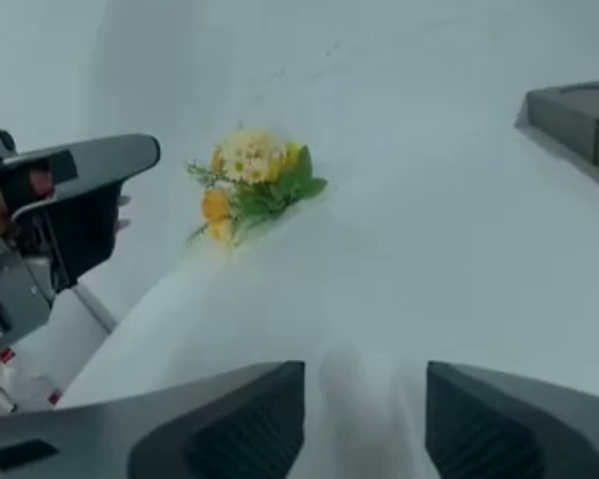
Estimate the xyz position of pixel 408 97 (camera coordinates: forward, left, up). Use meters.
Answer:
(0.327, -0.130, 0.176)

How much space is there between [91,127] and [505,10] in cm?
68.4

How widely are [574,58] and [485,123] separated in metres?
0.143

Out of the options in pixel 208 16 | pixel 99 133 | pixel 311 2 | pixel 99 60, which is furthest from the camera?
pixel 99 133

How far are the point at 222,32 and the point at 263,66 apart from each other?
77mm

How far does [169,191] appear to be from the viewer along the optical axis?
0.529 metres

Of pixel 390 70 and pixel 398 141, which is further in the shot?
pixel 398 141

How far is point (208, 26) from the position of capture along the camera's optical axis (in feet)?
1.164

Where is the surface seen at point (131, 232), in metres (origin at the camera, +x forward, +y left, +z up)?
(0.622, 0.360, 0.011)

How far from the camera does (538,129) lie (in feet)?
0.902

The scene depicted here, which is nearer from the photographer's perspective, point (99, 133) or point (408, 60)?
point (408, 60)

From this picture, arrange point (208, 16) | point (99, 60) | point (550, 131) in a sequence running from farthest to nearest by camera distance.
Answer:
point (99, 60), point (208, 16), point (550, 131)

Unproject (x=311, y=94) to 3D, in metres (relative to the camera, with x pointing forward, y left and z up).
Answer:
(0.366, -0.011, 0.189)

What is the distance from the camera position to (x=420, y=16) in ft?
0.892

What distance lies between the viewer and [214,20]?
34.8 cm

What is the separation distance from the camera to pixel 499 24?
0.243 meters

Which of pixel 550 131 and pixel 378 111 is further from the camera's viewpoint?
pixel 378 111

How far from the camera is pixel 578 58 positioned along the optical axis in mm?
222

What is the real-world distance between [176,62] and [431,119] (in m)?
0.371

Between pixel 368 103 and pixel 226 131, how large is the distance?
0.697 feet

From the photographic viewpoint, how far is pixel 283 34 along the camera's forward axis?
1.093ft

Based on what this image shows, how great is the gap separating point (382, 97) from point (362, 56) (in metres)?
0.057

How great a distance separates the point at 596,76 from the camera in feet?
0.729
